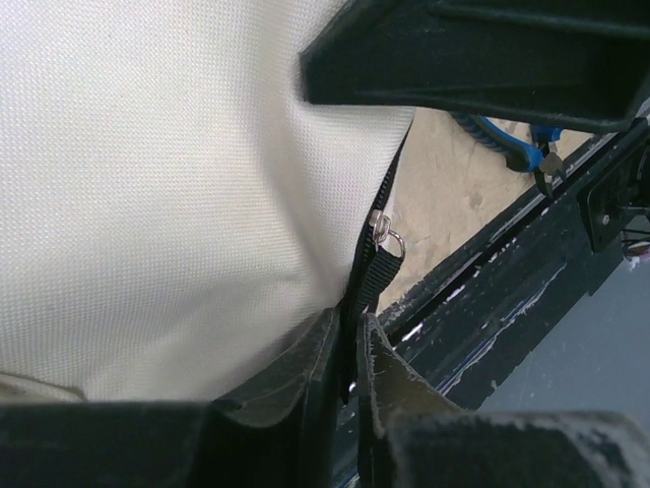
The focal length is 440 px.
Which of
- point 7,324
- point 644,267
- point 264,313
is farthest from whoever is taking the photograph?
point 644,267

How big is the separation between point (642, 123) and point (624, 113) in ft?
1.27

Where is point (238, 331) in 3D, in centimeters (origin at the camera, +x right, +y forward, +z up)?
(-3.0, 15.8, -3.1)

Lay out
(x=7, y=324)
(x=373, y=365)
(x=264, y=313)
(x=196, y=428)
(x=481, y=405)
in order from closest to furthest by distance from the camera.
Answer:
(x=196, y=428), (x=373, y=365), (x=7, y=324), (x=264, y=313), (x=481, y=405)

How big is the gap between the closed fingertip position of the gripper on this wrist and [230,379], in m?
0.05

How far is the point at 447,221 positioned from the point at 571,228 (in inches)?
6.00

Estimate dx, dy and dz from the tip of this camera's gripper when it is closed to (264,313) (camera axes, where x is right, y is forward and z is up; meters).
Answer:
(-0.030, 0.010, 0.000)

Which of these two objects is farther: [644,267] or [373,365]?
[644,267]

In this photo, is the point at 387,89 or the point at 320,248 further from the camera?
the point at 320,248

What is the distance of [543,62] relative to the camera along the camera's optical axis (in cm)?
10.3

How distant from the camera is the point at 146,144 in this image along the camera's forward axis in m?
0.12

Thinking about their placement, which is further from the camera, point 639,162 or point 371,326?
point 639,162

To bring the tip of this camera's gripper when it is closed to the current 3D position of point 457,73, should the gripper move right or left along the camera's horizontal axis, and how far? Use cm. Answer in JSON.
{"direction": "right", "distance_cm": 2.5}

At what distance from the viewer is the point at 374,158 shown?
0.437 ft

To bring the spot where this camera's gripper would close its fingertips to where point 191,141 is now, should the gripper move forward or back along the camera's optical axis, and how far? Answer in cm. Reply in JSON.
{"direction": "back", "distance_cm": 2.1}

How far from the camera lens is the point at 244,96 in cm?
12.6

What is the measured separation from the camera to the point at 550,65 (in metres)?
0.10

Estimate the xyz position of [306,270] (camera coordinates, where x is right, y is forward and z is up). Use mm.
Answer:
(-6, 154, -9)

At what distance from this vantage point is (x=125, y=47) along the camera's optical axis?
0.378ft

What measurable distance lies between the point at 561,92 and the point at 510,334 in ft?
0.97

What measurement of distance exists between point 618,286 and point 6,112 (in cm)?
51.2

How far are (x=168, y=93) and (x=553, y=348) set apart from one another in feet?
1.32

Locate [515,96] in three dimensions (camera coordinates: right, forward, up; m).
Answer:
(0.049, 0.107, 0.038)

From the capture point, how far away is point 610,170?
37.2 cm

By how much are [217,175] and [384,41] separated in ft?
0.20

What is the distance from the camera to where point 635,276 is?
45.1cm

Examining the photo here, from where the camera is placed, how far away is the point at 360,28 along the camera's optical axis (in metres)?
0.10
